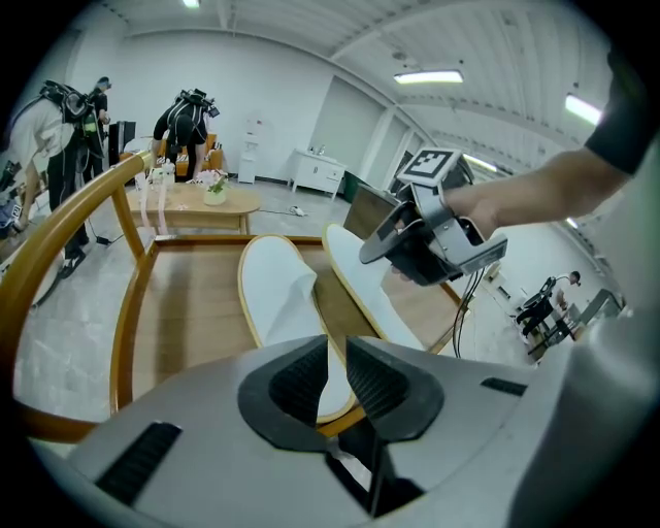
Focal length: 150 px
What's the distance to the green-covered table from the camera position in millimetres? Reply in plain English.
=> I can't tell, because I don't see any green-covered table.
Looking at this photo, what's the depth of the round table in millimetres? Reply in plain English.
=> The round table is at a depth of 844mm.
